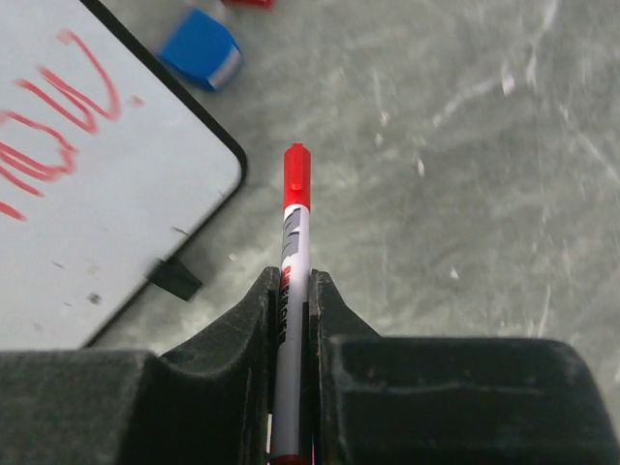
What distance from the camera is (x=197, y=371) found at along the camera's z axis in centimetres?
6.9

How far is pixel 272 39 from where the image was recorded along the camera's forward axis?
291 millimetres

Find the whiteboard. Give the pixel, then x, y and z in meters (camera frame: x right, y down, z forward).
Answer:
(24, 165), at (-0.128, -0.030, 0.189)

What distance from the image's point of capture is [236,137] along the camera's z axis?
28.0 centimetres

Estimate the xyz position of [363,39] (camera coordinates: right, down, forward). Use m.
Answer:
(0.036, -0.129, 0.279)

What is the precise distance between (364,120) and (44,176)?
18.0cm

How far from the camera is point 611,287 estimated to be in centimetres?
22.5

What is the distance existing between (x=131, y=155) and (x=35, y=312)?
97 mm

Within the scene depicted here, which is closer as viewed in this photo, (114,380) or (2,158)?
(114,380)

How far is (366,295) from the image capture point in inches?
9.71

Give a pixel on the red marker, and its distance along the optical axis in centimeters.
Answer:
(294, 218), 16.2 centimeters

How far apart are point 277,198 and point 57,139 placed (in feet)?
0.405

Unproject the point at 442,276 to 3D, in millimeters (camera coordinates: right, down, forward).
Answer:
(76, 25, 241)

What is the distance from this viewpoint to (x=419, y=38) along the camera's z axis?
272 millimetres

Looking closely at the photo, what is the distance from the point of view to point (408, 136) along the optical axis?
26.1 cm

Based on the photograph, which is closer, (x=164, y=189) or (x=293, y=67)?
(x=164, y=189)

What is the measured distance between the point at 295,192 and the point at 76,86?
0.356 ft

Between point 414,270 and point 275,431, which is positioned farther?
point 414,270

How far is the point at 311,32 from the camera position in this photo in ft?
0.940
